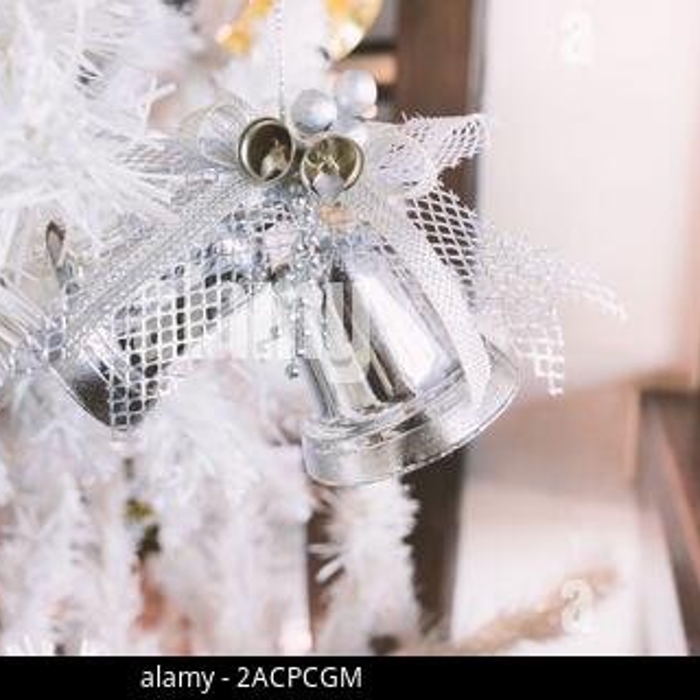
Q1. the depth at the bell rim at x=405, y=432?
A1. 30.8 cm

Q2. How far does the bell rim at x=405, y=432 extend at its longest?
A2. 5.2 cm

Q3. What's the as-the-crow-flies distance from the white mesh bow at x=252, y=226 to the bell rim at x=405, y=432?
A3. 5.9 cm

